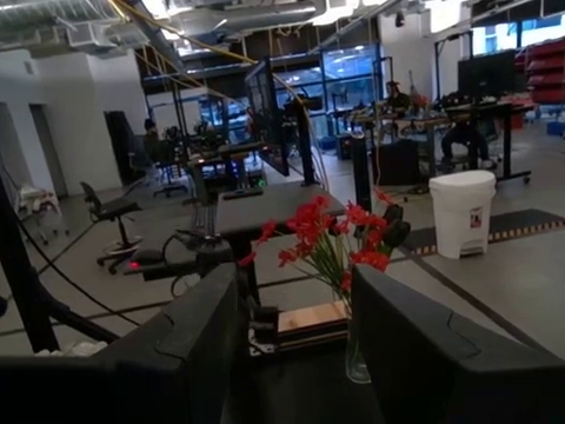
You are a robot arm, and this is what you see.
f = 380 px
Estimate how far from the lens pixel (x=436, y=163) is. 17.4 feet
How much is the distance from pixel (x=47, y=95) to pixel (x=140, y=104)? 4.7 feet
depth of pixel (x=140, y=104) 19.3 feet
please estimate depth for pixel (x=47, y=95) 18.6 feet
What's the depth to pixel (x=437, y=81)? 19.5 feet
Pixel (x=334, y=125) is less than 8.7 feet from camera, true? no
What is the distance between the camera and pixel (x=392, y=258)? 10.6 feet
